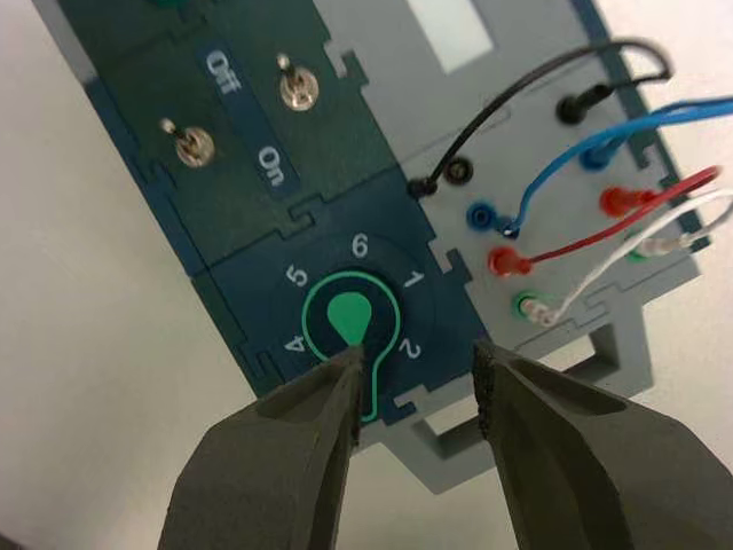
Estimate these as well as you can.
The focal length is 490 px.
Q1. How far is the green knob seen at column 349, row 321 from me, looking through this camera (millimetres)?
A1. 205 millimetres

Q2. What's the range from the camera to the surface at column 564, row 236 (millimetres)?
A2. 216 millimetres

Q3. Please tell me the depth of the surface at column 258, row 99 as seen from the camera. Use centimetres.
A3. 22 centimetres

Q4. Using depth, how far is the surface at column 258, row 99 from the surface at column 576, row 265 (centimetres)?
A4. 16 centimetres

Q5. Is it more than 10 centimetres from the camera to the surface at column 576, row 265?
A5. yes

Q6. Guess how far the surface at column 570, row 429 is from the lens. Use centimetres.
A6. 8 centimetres

